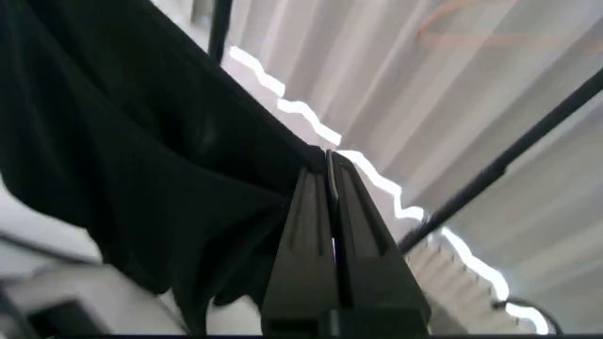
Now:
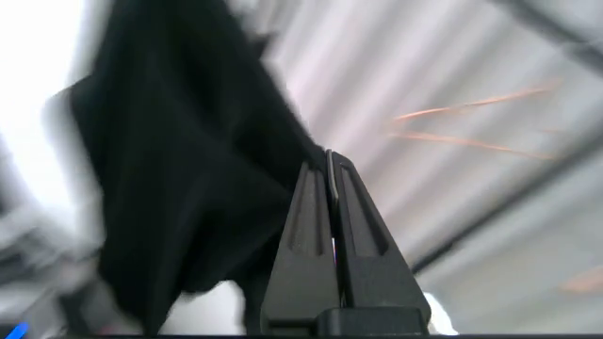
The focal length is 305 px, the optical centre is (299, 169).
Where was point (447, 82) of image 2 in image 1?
out of view
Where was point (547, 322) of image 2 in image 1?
[581, 238]
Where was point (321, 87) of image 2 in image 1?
[301, 31]
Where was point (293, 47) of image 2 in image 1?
out of view
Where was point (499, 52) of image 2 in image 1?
out of view
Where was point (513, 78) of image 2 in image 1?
out of view
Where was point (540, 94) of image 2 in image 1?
out of view
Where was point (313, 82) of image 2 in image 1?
[291, 28]
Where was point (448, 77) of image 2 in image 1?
out of view
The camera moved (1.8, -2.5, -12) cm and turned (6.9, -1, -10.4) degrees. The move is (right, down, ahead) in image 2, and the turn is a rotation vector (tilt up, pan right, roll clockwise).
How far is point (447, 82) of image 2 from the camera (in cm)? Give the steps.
In image 1: out of view, so can't triangulate
Estimated depth ≈ 122.2 cm
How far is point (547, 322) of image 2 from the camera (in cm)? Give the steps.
In image 1: (581, 238)
Lens distortion: too large to triangulate
Estimated depth ≈ 112.9 cm
